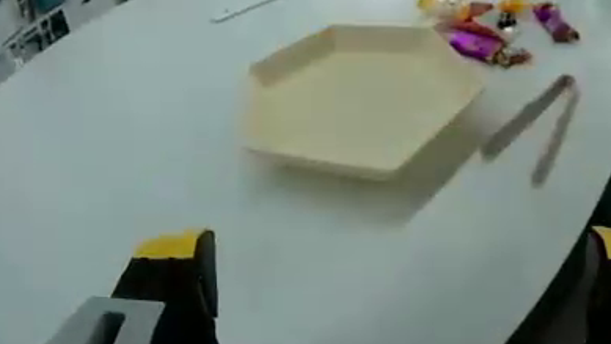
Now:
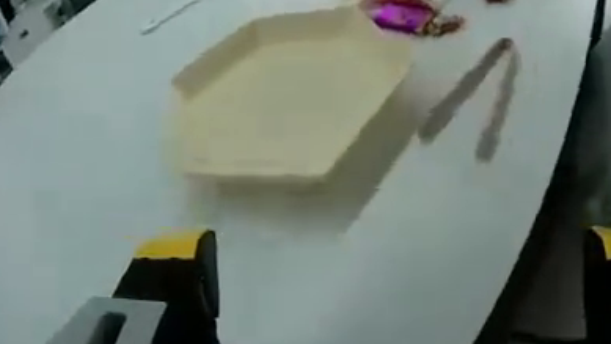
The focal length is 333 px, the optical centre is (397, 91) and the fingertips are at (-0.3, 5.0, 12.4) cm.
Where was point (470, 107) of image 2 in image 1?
[530, 135]
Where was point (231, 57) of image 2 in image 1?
[307, 56]
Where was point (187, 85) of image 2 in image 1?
[264, 75]
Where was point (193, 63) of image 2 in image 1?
[271, 56]
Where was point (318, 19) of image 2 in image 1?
[394, 34]
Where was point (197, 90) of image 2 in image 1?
[273, 80]
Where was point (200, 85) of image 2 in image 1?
[276, 76]
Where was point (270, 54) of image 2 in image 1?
[346, 58]
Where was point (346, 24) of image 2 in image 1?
[422, 42]
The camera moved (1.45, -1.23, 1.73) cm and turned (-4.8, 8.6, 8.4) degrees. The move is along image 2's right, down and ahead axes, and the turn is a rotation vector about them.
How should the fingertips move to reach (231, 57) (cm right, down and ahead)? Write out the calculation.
In image 1: (307, 56)
Lens distortion: too large to triangulate
Estimated depth: about 30.7 cm
Right of the camera: about -16.9 cm
Down from the camera: about -3.5 cm
From the fingertips = (right, down, depth) - fingertips = (-16.9, -3.5, 30.7) - (-0.3, 5.0, 12.4) = (-16.6, -8.5, 18.3) cm
Would closing now pinch that exact spot? no
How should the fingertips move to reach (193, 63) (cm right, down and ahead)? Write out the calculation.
In image 1: (271, 56)
Lens distortion: too large to triangulate
Estimated depth: about 27.6 cm
Right of the camera: about -19.6 cm
Down from the camera: about -2.7 cm
From the fingertips = (right, down, depth) - fingertips = (-19.6, -2.7, 27.6) - (-0.3, 5.0, 12.4) = (-19.3, -7.7, 15.2) cm
Would closing now pinch that exact spot? no
